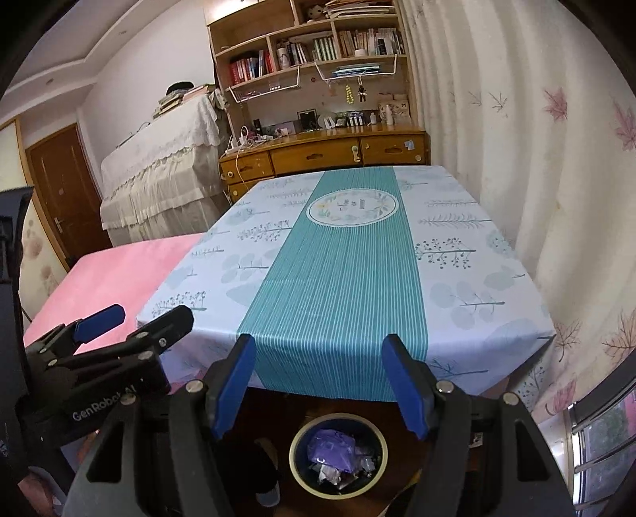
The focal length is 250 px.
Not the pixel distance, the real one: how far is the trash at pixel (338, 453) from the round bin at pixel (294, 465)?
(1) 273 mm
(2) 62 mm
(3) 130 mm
(3) 130 mm
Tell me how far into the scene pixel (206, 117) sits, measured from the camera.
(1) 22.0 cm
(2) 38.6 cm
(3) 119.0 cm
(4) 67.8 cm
(3) 119.0 cm
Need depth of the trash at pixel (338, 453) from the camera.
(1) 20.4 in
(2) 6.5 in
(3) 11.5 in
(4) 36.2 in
(1) 20.4 in
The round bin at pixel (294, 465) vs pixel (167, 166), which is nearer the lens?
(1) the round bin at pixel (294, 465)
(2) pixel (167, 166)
(1) the round bin at pixel (294, 465)
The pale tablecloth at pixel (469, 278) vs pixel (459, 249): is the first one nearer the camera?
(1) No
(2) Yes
(2) Yes
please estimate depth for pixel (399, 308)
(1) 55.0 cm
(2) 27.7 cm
(2) 27.7 cm
